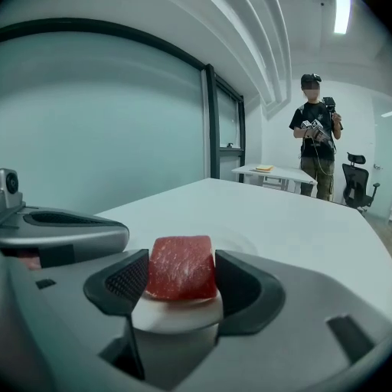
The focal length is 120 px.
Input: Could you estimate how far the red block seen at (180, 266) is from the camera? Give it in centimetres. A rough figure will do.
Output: 9
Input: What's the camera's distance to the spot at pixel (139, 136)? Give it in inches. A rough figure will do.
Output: 23
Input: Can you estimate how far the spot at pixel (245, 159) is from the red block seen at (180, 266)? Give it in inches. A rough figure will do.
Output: 79
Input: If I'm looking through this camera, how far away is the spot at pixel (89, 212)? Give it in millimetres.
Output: 466
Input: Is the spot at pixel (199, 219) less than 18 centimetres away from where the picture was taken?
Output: Nope.
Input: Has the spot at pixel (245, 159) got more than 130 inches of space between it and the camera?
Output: Nope.
